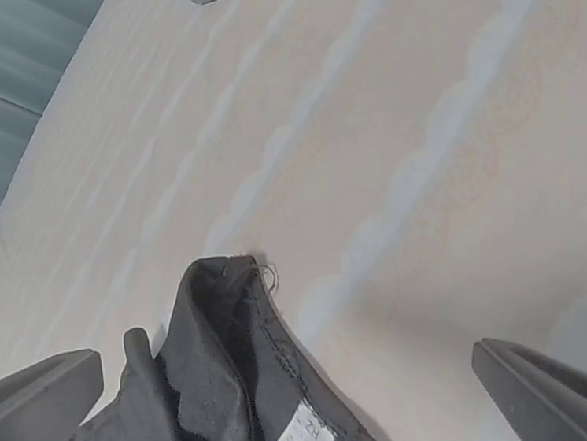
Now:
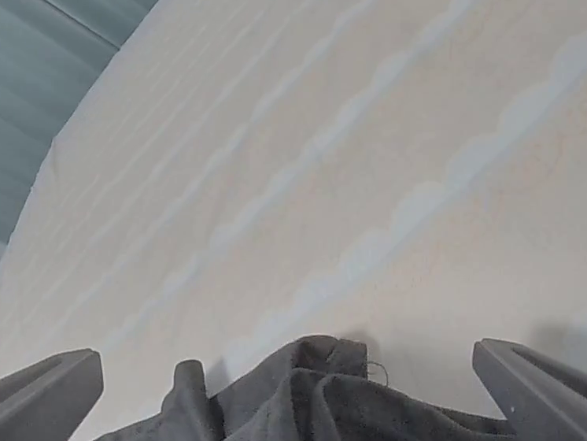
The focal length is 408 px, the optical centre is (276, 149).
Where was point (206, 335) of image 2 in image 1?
[148, 310]
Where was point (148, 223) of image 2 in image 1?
[90, 246]
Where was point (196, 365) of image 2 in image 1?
[140, 332]
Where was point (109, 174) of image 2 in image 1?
[51, 223]
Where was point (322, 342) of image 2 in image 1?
[216, 256]
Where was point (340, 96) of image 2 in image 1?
[218, 88]
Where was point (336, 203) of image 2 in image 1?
[223, 166]
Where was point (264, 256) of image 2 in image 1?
[179, 227]
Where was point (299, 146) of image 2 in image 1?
[193, 136]
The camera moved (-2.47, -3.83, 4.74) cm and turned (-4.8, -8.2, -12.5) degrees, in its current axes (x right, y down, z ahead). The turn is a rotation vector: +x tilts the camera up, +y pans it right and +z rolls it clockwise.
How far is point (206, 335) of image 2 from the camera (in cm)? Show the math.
Same point in image 1: (148, 310)
Lens distortion: too large to triangulate
Depth ≈ 20.9 cm
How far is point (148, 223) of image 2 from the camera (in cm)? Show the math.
Same point in image 1: (90, 246)
Lens distortion: too large to triangulate
Depth ≈ 34.5 cm
